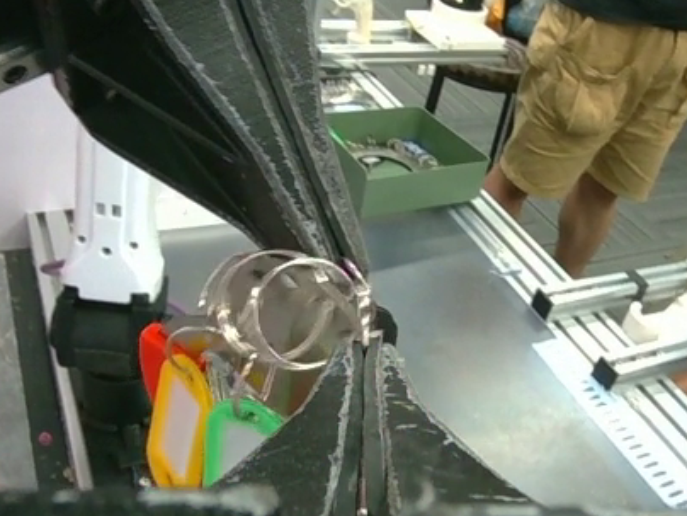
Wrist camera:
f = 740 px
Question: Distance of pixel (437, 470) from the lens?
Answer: 8.3 centimetres

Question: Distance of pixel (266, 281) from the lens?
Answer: 15.9 centimetres

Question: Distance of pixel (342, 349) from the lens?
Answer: 13.8 centimetres

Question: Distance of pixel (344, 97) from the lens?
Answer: 119.8 centimetres

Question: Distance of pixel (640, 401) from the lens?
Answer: 74.1 centimetres

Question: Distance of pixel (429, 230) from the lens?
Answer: 93.4 centimetres

